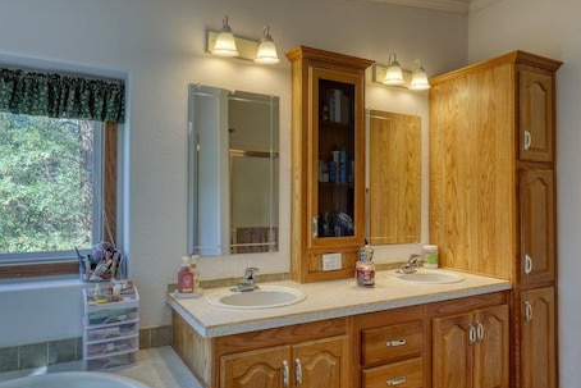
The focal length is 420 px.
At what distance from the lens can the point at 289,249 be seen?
2405 millimetres

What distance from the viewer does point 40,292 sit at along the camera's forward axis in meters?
1.79

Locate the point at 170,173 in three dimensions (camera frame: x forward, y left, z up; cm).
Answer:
(208, 61, 10)

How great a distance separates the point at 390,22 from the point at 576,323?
84.0 inches

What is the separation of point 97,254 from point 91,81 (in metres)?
0.85

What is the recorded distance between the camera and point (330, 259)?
2.42 m

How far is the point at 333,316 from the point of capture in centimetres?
184

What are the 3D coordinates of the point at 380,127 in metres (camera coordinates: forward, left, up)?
(2.76, -0.58, 0.43)

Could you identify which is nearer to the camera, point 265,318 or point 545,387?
point 265,318

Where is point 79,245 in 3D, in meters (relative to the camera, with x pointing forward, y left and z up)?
(2.06, 1.07, -0.26)

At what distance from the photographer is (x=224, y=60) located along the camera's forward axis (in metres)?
2.23

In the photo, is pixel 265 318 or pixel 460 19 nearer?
pixel 265 318

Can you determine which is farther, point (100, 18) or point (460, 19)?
point (460, 19)

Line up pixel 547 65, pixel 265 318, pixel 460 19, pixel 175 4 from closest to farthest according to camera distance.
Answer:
pixel 265 318, pixel 175 4, pixel 547 65, pixel 460 19

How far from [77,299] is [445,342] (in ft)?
6.00

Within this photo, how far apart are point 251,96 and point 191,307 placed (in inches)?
46.1

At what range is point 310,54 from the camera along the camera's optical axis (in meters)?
2.30

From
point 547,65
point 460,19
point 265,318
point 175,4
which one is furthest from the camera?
point 460,19

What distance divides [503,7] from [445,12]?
355 mm

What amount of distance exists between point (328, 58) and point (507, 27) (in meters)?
1.36

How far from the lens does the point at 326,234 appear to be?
2.41 m

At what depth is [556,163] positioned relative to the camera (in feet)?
8.53

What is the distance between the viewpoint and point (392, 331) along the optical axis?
2.03 meters
